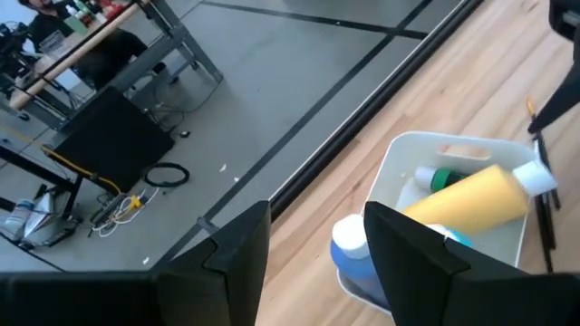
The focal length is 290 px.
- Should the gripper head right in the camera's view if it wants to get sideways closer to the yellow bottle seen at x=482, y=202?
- yes
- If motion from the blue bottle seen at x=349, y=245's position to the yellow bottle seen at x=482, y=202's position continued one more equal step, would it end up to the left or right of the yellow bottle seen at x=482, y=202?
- right
